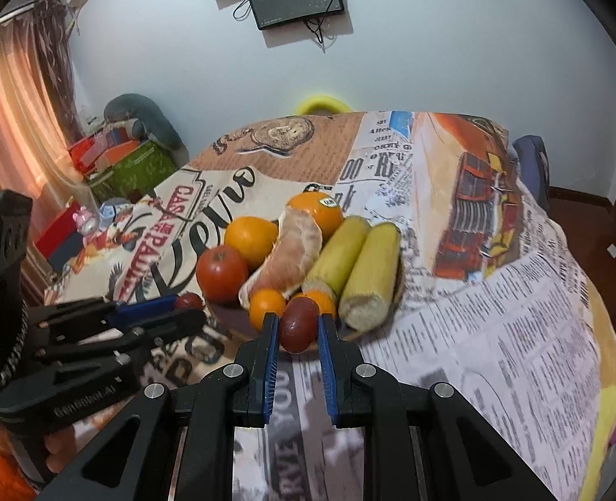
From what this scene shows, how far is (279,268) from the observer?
0.718ft

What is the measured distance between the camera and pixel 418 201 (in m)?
0.297

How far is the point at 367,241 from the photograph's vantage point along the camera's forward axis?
226 millimetres

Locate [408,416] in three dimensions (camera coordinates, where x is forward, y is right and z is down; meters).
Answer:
(0.060, 0.030, 0.048)

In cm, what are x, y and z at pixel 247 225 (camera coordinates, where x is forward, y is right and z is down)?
(24.7, -5.9, -2.5)

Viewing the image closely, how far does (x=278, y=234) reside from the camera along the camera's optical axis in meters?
0.253

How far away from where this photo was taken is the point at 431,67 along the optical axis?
2.778 ft

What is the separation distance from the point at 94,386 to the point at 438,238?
0.998ft

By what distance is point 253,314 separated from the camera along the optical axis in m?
0.187

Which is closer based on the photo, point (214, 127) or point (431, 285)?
point (431, 285)

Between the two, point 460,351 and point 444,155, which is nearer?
point 460,351

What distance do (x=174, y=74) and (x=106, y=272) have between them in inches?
53.67

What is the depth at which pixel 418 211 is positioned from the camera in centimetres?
28.8

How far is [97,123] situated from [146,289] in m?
1.859

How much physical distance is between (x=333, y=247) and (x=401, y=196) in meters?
0.152

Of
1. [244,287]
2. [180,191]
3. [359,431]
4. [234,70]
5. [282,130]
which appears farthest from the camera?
[234,70]

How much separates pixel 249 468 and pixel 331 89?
1310 millimetres

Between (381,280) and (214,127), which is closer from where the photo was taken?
(381,280)

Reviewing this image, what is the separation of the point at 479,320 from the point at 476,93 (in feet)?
4.076

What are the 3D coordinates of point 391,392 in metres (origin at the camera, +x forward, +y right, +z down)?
(0.066, 0.026, 0.042)

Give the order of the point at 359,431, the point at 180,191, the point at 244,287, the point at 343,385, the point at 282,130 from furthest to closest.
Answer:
the point at 282,130
the point at 180,191
the point at 244,287
the point at 359,431
the point at 343,385

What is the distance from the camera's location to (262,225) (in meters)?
0.250

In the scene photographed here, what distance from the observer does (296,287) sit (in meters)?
0.223
